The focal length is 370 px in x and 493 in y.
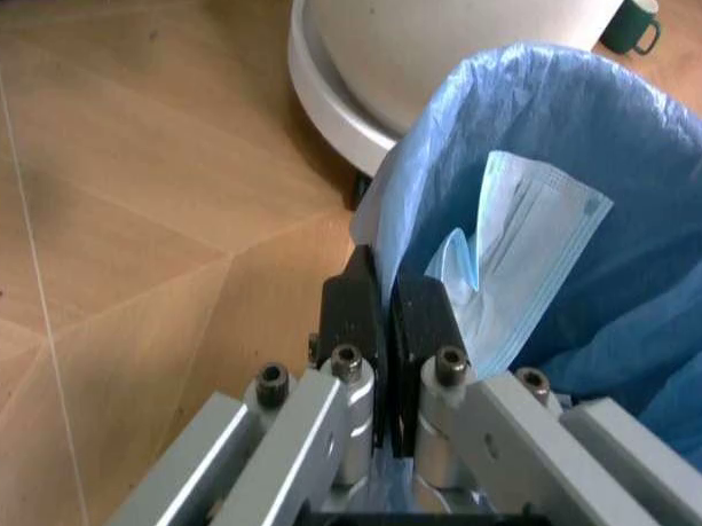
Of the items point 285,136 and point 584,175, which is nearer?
point 584,175

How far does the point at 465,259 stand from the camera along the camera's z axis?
7.77 inches

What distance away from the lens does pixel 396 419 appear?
9.5 centimetres

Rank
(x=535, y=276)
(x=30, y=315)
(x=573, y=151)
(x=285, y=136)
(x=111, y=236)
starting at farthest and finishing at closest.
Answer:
1. (x=285, y=136)
2. (x=111, y=236)
3. (x=30, y=315)
4. (x=535, y=276)
5. (x=573, y=151)

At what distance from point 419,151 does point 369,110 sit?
377 millimetres

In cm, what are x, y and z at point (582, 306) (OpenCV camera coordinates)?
(14.0, 2.0, 22.3)

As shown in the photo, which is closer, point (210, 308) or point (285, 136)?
point (210, 308)

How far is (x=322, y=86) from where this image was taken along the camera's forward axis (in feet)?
1.58

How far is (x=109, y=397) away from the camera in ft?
1.23

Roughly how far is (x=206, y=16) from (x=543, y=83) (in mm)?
642

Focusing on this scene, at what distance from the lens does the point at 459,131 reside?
0.16 metres

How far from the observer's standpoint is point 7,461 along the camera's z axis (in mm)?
333

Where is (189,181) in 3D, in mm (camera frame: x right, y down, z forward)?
(-220, -83, 500)

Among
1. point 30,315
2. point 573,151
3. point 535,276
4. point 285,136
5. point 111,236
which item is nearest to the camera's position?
point 573,151

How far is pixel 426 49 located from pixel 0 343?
1.603 ft

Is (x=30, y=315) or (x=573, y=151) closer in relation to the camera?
(x=573, y=151)

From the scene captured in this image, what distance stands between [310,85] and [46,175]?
1.124ft

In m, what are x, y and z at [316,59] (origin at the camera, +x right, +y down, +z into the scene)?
(-0.046, -0.207, 0.500)

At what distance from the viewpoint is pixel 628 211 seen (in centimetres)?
19.2

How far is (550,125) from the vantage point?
0.576ft

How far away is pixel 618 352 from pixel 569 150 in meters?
0.10

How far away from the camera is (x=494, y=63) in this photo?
0.15 m

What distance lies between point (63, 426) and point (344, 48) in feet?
1.37
